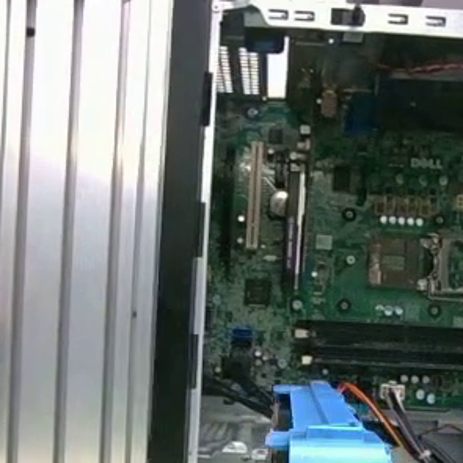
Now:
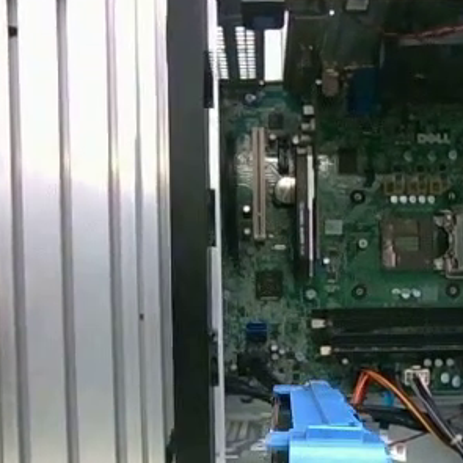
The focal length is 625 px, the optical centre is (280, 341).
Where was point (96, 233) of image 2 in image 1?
[96, 231]
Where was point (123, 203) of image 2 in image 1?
[124, 201]
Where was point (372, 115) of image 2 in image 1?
[369, 137]
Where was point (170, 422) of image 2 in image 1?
[150, 419]
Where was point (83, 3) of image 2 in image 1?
[99, 11]
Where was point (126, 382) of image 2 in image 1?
[115, 376]
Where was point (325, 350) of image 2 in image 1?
[306, 360]
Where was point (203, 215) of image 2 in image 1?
[193, 225]
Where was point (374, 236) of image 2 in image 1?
[362, 253]
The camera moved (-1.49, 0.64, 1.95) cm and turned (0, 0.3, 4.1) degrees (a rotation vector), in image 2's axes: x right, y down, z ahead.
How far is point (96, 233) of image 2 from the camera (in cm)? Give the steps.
Same point in image 1: (96, 231)
Lens distortion: small
Corrected for the turn = (96, 231) rotated by (0, -0.3, -4.1) degrees = (85, 244)
Disparity in x = 85 - 96 = -11 px
Pixels from centre = 85 - 280 = -195 px
Depth = (focal length * move right - pixels from centre * move ahead) / disparity = (625 * (-1.49) - (-195) * 1.95) / (-11) = (-931.25 - (-380.25)) / (-11) = -551 / (-11) = 50.1 cm
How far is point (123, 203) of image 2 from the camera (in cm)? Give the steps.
Same point in image 1: (124, 201)
Lens distortion: small
Corrected for the turn = (124, 201) rotated by (0, -0.3, -4.1) degrees = (111, 212)
Disparity in x = 111 - 123 = -12 px
Pixels from centre = 111 - 280 = -169 px
Depth = (focal length * move right - pixels from centre * move ahead) / disparity = (625 * (-1.49) - (-169) * 1.95) / (-12) = (-931.25 - (-329.55)) / (-12) = -601.7 / (-12) = 50.1 cm
